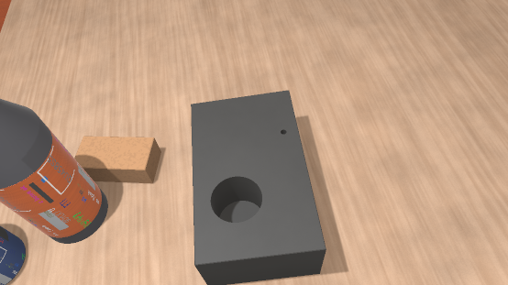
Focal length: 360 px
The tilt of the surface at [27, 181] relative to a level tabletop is 90 deg.
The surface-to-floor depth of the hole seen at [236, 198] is 42mm.
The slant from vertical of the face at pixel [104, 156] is 90 deg.
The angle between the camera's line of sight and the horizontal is 53 deg.
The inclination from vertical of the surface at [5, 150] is 28 deg.
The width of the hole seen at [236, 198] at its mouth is 40mm.
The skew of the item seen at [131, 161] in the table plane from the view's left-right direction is 5 deg.
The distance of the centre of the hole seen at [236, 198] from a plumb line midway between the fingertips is 106mm.
